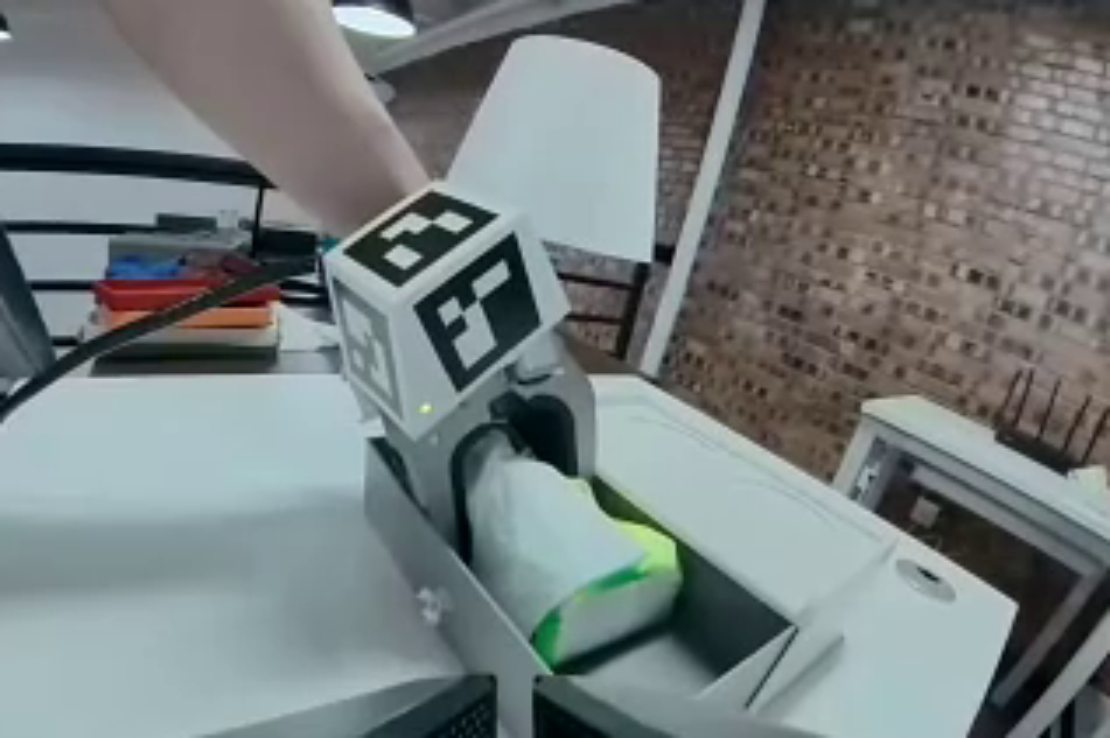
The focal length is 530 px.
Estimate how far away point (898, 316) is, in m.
1.73
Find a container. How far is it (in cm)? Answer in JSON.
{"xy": [796, 641], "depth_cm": 23.0}
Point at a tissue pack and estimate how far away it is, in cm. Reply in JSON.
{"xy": [569, 554], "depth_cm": 24.0}
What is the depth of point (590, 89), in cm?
39.8
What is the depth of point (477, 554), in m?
0.27
